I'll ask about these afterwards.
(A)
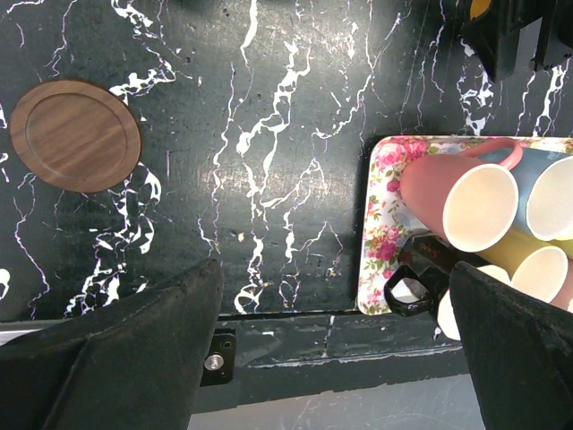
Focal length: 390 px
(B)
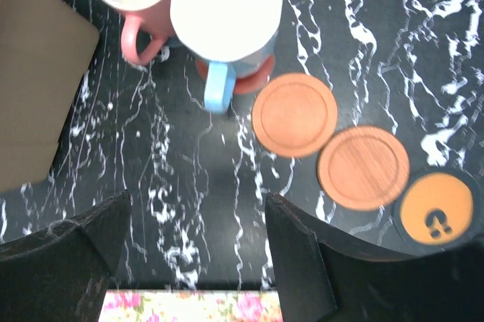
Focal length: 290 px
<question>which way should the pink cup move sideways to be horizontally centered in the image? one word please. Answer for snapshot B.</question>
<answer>Right</answer>
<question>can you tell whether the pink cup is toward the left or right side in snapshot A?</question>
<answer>Right</answer>
